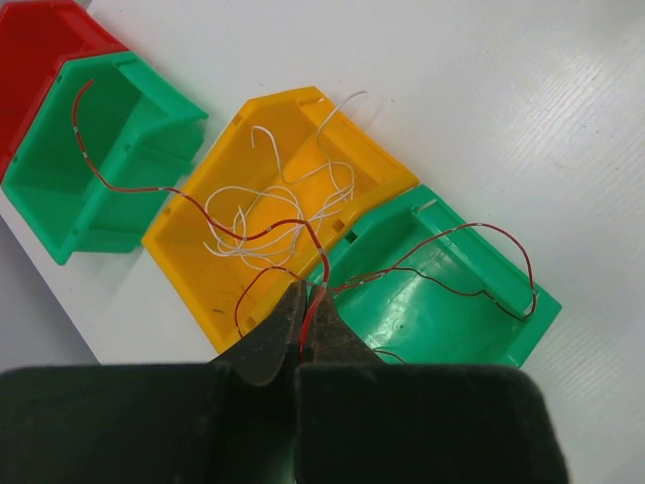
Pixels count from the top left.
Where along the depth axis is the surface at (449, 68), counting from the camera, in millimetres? 302
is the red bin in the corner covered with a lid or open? open, no lid
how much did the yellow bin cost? can't tell from the photo
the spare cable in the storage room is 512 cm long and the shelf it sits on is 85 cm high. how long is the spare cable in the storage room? the spare cable is 512 cm long.
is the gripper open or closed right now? the gripper looks closed.
